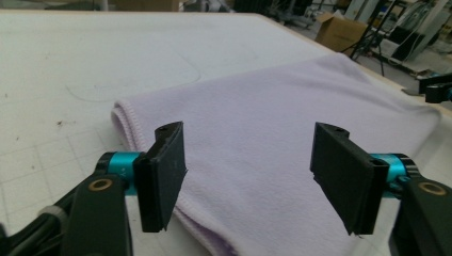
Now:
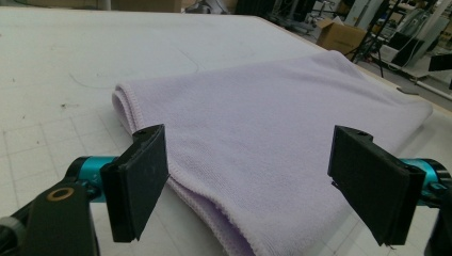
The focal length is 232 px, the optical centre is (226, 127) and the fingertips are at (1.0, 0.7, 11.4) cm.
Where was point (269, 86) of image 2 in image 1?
[274, 95]
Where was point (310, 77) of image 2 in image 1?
[316, 82]
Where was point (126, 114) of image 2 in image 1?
[126, 135]
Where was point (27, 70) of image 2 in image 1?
[20, 84]
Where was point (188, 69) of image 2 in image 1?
[189, 77]
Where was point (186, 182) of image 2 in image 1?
[192, 213]
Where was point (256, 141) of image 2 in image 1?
[263, 157]
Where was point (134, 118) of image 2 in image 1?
[135, 139]
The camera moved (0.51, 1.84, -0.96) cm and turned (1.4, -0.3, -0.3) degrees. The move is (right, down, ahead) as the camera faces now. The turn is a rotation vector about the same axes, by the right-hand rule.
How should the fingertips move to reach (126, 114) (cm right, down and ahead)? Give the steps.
Same point in image 1: (126, 135)
Lens distortion: small
Corrected for the turn = (126, 135) rotated by (-1.4, 0.3, 0.3) degrees = (127, 140)
Parallax in y = 140 - 114 = 26 px
Pixels from centre = 140 - 127 = 13 px
Depth = (focal length * move down - pixels from centre * move ahead) / parallax = (232 * 1.84 - 13 * (-0.96)) / 26 = (426.88 - (-12.48)) / 26 = 439.36 / 26 = 16.9 cm
Right of the camera = (x - centre x) * depth / focal length = (126 - 226) * 16.9 / 232 = -7.3 cm
Down from the camera = (y - centre y) * depth / focal length = (114 - 127) * 16.9 / 232 = -0.9 cm
From the fingertips = (right, down, depth) - fingertips = (-7.3, -0.9, 16.9) - (1.0, 0.7, 11.4) = (-8.3, -1.6, 5.5) cm
Would closing now pinch that exact spot? no
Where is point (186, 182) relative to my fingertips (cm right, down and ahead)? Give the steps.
Same point in image 1: (192, 213)
Lens distortion: small
Corrected for the turn = (192, 213) rotated by (-1.4, 0.3, 0.3) degrees = (192, 219)
Parallax in y = 219 - 182 = 37 px
Pixels from centre = 219 - 127 = 92 px
Depth = (focal length * move down - pixels from centre * move ahead) / parallax = (232 * 1.84 - 92 * (-0.96)) / 37 = (426.88 - (-88.32)) / 37 = 515.2 / 37 = 13.9 cm
Right of the camera = (x - centre x) * depth / focal length = (186 - 226) * 13.9 / 232 = -2.4 cm
Down from the camera = (y - centre y) * depth / focal length = (182 - 127) * 13.9 / 232 = 3.3 cm
From the fingertips = (right, down, depth) - fingertips = (-2.4, 3.3, 13.9) - (1.0, 0.7, 11.4) = (-3.4, 2.6, 2.5) cm
Would closing now pinch that exact spot? no
